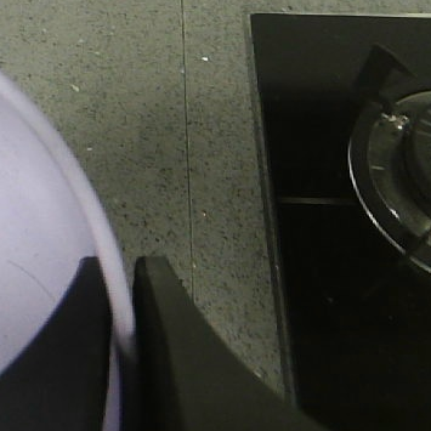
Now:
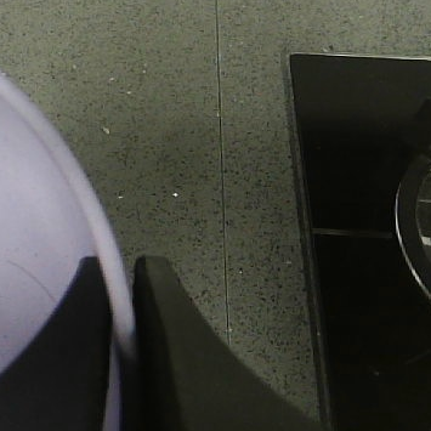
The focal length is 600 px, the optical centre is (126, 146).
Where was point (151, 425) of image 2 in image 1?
on the gripper
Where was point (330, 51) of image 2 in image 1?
[289, 10]
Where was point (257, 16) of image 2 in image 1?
out of view
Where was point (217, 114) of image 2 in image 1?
[182, 71]
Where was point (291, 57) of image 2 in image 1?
[252, 17]
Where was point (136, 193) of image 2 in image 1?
[105, 145]
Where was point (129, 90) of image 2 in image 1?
[97, 51]
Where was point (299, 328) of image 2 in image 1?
[258, 262]
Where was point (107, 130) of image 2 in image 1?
[76, 88]
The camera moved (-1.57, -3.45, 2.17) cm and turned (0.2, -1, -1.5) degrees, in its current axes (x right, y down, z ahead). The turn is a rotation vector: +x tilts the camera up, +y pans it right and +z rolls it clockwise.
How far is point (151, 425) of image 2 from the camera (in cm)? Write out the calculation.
Match in image 1: it moves with the camera, so can't triangulate
Depth by eye ≈ 8.4 cm
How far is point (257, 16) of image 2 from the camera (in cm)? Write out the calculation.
Match in image 1: out of view, so can't triangulate
Depth by eye ≈ 54.7 cm
